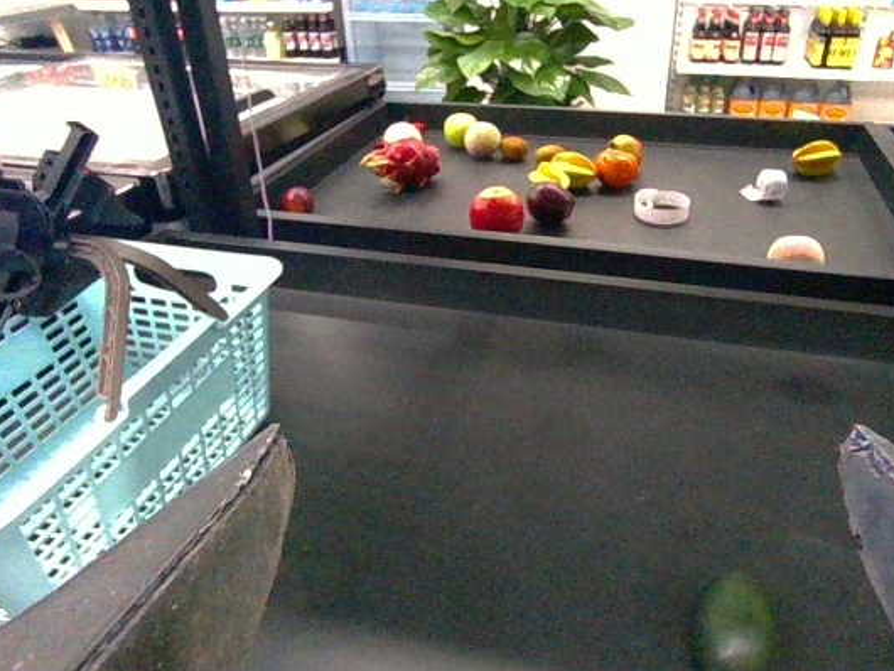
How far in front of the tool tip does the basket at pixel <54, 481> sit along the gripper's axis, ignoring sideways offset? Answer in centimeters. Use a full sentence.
The remaining forward travel before the fingers are even with the basket at pixel <54, 481> is 23 centimeters.
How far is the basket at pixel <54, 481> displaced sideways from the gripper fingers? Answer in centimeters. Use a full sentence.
Relative to the jaws, the side-to-side position of the basket at pixel <54, 481> is 29 centimeters left.
